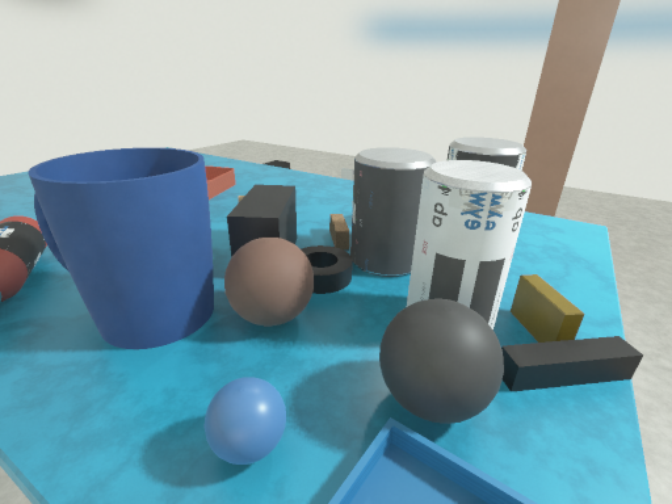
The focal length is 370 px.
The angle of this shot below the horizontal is 26 degrees.
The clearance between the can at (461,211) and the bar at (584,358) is 2.1 cm.
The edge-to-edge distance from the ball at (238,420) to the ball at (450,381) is 5.5 cm.
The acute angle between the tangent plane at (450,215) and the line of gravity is 0 degrees.
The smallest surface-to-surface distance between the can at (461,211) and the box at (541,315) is 2.5 cm.
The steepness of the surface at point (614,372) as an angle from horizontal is 90 degrees.
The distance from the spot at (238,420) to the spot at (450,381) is 10.0 cm.
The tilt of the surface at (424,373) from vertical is 25 degrees.
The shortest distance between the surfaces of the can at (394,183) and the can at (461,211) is 3.9 cm.
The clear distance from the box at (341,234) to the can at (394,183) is 0.7 cm.
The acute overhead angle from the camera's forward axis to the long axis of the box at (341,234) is 9 degrees.
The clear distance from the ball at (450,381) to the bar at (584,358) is 2.1 cm.
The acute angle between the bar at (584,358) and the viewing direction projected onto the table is 81 degrees.
